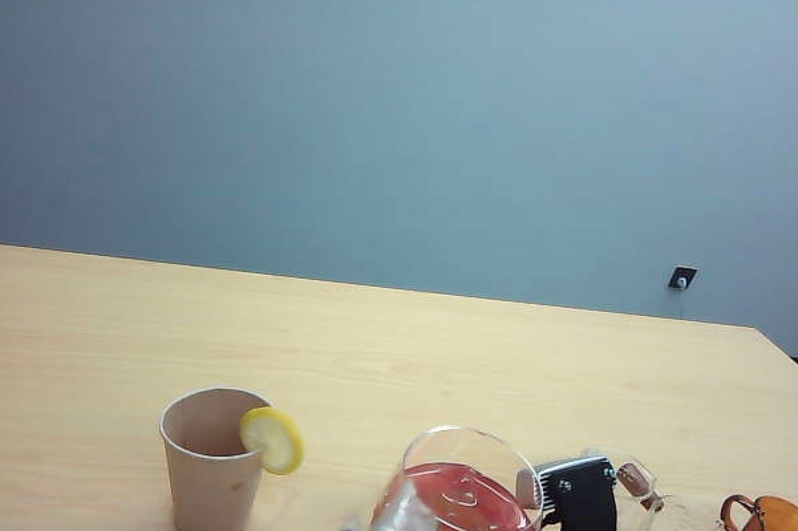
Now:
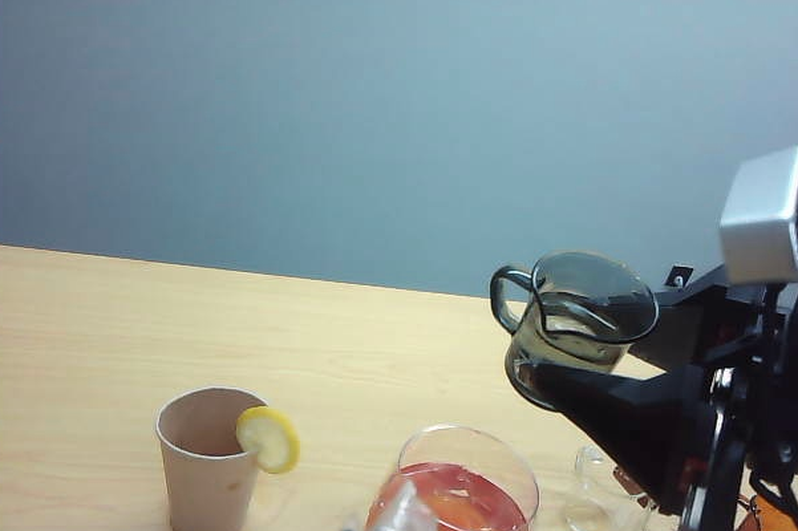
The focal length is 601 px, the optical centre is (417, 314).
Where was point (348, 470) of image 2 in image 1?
[350, 471]
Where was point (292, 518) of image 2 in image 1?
[295, 518]
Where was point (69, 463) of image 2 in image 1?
[72, 463]
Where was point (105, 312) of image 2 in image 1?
[107, 312]
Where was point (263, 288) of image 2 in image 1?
[265, 289]
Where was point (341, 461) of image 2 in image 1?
[344, 461]
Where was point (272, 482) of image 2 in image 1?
[276, 482]
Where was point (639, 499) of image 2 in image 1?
[643, 501]
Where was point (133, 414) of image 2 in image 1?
[136, 414]
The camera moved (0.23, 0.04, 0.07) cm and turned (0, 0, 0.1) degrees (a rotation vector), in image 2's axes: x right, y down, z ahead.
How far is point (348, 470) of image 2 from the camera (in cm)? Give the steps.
Same point in image 1: (350, 471)
Lens distortion: small
Without the rotation = (350, 471) rotated by (0, 0, -0.1) degrees = (350, 471)
Shift in x = 350 - 348 = 2 px, too small to triangulate
Depth ≈ 52.7 cm
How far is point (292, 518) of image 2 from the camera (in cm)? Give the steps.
Same point in image 1: (295, 518)
Lens distortion: small
Without the rotation = (295, 518) rotated by (0, 0, -0.1) degrees = (295, 518)
Shift in x = 295 - 292 = 3 px, too small to triangulate
Depth ≈ 47.1 cm
